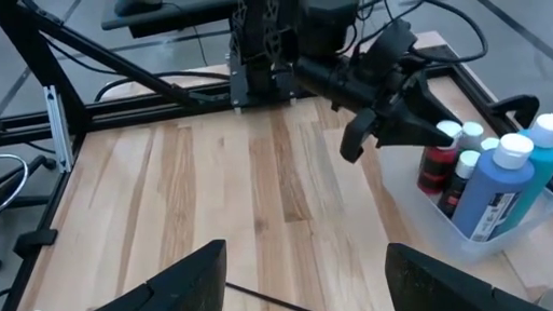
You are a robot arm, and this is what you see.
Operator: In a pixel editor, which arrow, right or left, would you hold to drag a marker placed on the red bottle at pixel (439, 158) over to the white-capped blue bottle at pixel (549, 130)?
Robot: Right
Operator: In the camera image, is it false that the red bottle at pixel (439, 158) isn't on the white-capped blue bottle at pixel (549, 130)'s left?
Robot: Yes
